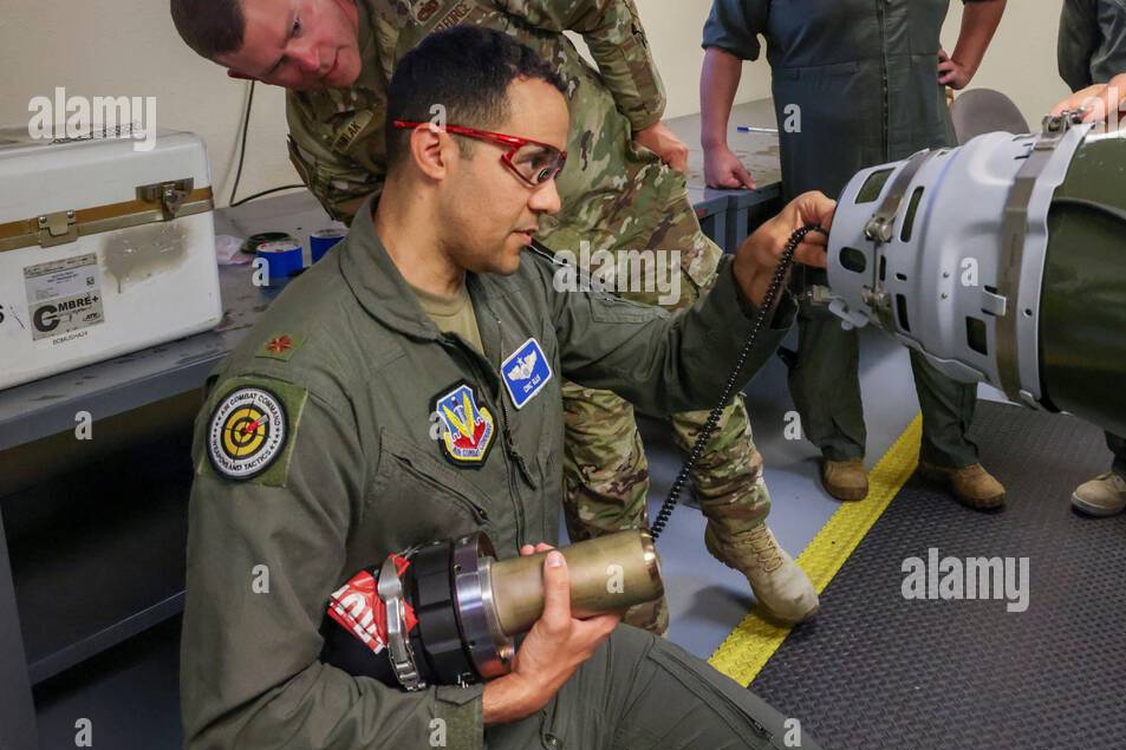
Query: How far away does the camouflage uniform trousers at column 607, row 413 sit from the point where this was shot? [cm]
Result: about 254.0 centimetres
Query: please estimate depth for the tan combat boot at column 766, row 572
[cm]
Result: about 271.9 centimetres
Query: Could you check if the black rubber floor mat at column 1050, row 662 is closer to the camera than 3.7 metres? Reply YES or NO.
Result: YES
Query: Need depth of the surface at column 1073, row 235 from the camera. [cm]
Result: about 141.8 centimetres
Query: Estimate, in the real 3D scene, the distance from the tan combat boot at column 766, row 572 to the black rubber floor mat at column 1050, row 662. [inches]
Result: about 22.0 inches
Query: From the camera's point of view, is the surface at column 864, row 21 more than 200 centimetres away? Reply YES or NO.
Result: YES
